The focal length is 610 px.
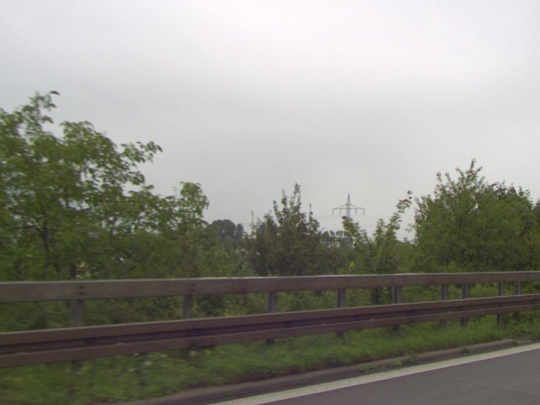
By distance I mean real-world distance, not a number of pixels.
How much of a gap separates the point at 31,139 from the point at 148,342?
19.0ft

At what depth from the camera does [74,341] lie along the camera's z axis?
5851 mm

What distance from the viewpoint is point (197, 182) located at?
547 inches

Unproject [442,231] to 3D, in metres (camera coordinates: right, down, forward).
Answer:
(6.33, 1.05, 22.55)

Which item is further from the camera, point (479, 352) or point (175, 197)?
point (175, 197)

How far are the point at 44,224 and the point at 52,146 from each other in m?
1.45

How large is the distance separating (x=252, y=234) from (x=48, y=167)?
10660 mm

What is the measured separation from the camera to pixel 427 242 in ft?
70.9

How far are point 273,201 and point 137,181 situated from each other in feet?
32.7

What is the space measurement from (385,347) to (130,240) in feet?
16.0

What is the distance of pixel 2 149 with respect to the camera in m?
11.0

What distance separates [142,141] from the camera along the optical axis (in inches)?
509

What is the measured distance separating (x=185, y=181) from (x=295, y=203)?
863 cm

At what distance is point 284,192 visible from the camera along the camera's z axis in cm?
2174

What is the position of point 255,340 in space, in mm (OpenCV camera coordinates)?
(-195, 1766, 7992)

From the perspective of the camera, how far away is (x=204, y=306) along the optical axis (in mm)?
11048

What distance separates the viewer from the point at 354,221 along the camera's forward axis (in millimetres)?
13454

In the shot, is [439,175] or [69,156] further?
[439,175]

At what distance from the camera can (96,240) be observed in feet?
36.6

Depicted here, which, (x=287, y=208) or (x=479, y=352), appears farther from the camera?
(x=287, y=208)

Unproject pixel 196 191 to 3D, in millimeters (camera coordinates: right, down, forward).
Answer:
(-1624, -218, 13374)

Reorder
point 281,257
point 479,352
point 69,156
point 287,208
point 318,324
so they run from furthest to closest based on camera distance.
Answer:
1. point 287,208
2. point 281,257
3. point 69,156
4. point 479,352
5. point 318,324

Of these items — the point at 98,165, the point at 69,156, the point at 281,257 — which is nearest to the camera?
the point at 69,156
